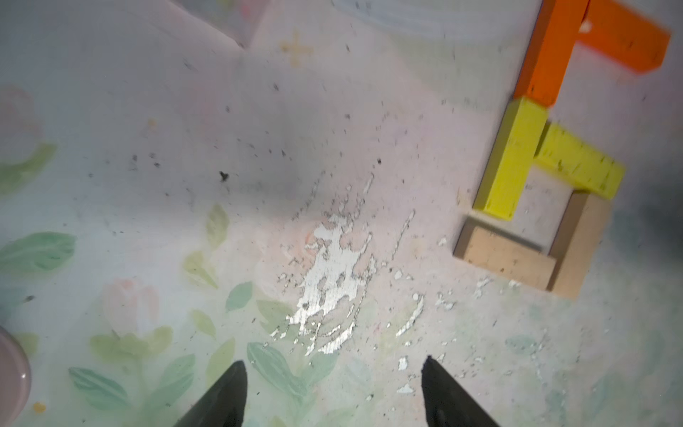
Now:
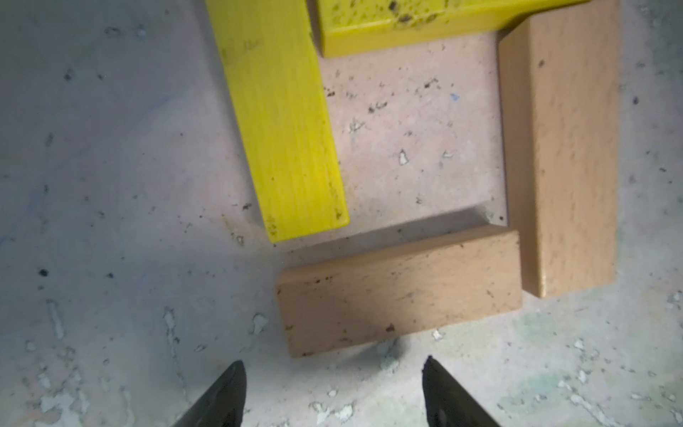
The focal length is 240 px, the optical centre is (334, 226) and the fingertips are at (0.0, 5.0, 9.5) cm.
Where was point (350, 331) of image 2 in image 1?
[489, 261]
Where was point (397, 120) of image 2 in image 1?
[532, 196]
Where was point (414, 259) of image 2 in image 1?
[522, 248]
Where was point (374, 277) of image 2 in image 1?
[507, 246]
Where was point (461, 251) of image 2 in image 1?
[537, 255]
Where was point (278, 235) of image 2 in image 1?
[488, 208]
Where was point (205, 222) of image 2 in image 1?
[451, 186]
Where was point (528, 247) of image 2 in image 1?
[556, 269]
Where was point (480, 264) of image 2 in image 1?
[540, 264]
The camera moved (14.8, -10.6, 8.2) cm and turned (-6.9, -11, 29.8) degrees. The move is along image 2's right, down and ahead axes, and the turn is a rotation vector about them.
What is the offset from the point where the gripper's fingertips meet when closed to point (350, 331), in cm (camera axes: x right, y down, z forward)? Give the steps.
In image 1: (489, 261)
Lens distortion: small
With the camera's turn undone = (489, 261) rotated by (6.9, 11, -29.8) degrees = (553, 127)
Disparity in y = 127 - 331 = -204 px
Pixels from centre = 127 - 226 = -99 px
Depth = (focal length * move down - pixels from centre * move ahead) / disparity = (240 * (-10.6) - (-99) * 8.2) / (-204) = (-2544 - (-811.8)) / (-204) = -1732.2 / (-204) = 8.5 cm
Right of the camera ~ 0.5 cm
Down from the camera ~ 3.5 cm
From the fingertips = (right, down, depth) - fingertips = (0.5, 3.5, 8.5) - (0.0, 5.0, 9.5) = (0.5, -1.5, -1.0) cm
Between the fingers? no
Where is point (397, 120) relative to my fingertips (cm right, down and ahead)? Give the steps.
In image 1: (532, 196)
Lens distortion: small
With the camera's turn undone = (532, 196) rotated by (6.9, 11, -29.8) degrees = (573, 24)
Disparity in x = 573 - 397 = 176 px
Pixels from centre = 573 - 334 = 239 px
Depth = (focal length * move right - pixels from centre * move ahead) / disparity = (240 * 14.8 - 239 * 8.2) / 176 = (3552 - 1959.8) / 176 = 1592.2 / 176 = 9.0 cm
Right of the camera ~ 2.4 cm
Down from the camera ~ -3.7 cm
From the fingertips = (right, down, depth) - fingertips = (2.4, -3.7, 9.0) - (0.0, 5.0, 9.5) = (2.4, -8.7, -0.5) cm
Between the fingers? no
